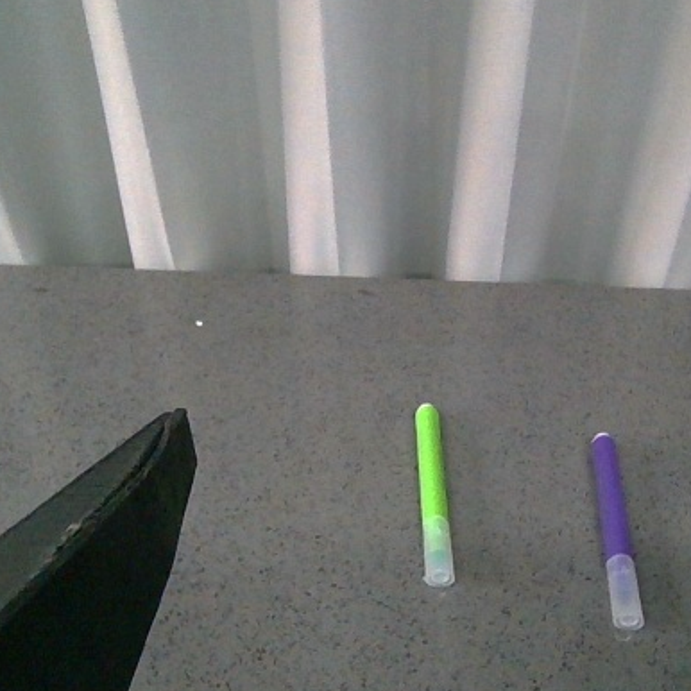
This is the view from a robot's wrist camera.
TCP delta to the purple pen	Right 115 mm, down 259 mm and forward 239 mm
